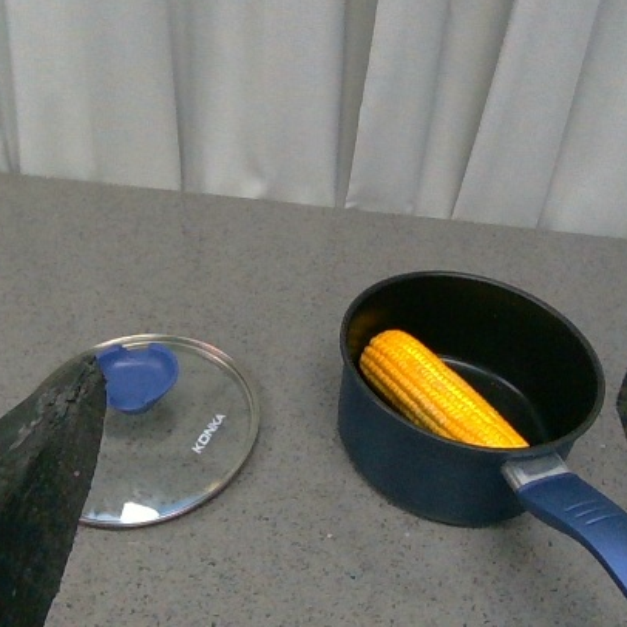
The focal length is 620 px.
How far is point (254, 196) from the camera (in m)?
0.737
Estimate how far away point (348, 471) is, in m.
0.417
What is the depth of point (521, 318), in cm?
46.4
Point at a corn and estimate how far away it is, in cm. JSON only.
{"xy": [422, 388], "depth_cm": 41.1}
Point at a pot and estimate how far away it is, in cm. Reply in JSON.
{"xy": [519, 349], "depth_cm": 47.1}
